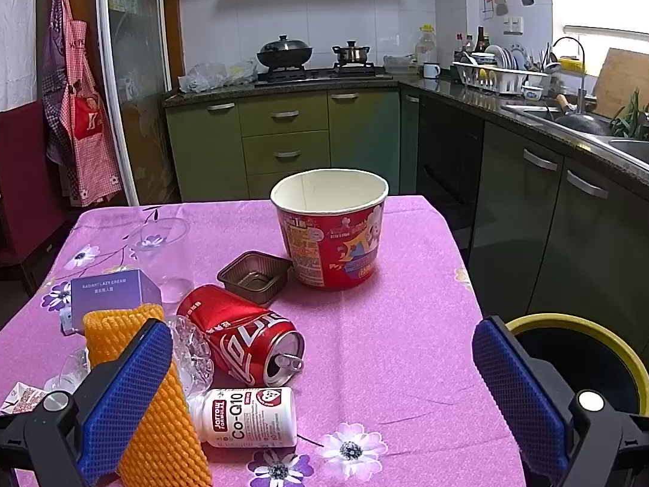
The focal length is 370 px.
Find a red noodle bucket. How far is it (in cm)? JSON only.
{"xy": [330, 234], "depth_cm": 37.7}
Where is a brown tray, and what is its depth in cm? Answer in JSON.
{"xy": [255, 276], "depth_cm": 43.0}
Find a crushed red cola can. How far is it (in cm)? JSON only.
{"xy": [240, 336], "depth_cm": 28.1}
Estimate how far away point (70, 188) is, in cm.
125.9
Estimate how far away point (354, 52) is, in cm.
195.8
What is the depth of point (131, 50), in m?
1.386
